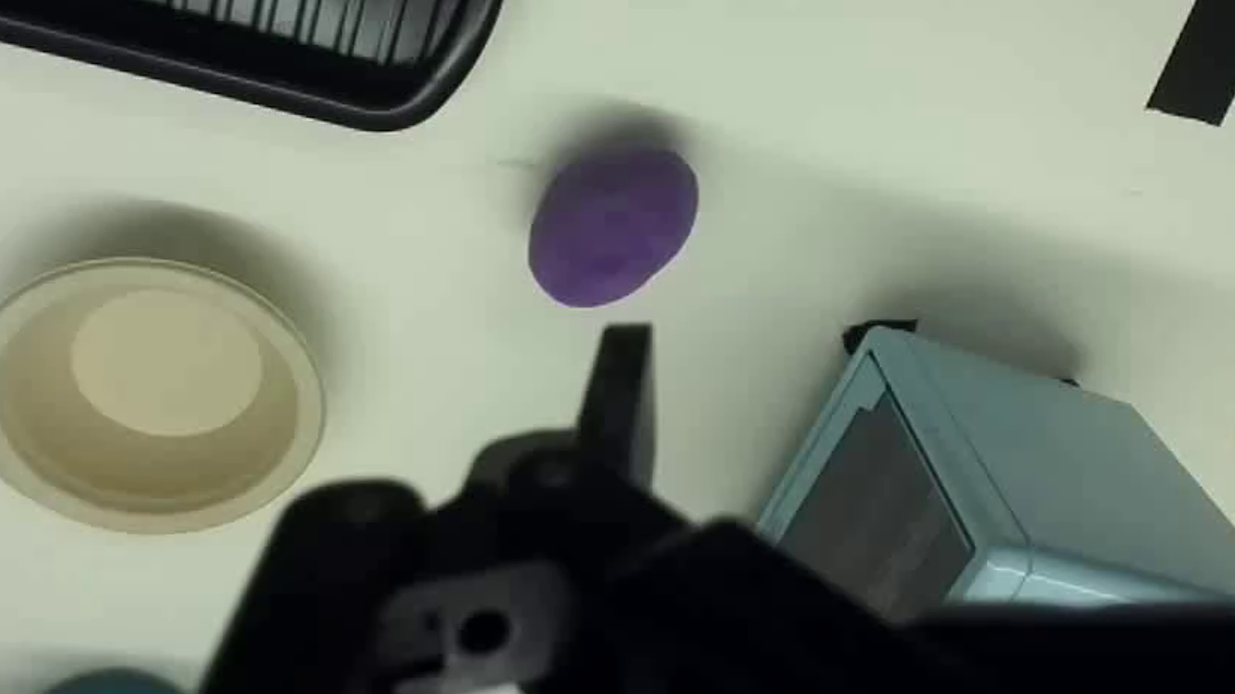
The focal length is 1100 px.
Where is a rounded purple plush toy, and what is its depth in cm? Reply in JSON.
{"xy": [614, 218], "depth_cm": 49.7}
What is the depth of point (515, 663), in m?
0.117
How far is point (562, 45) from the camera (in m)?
0.513
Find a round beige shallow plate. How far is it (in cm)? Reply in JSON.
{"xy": [144, 408], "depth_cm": 55.5}
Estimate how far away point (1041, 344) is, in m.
0.646
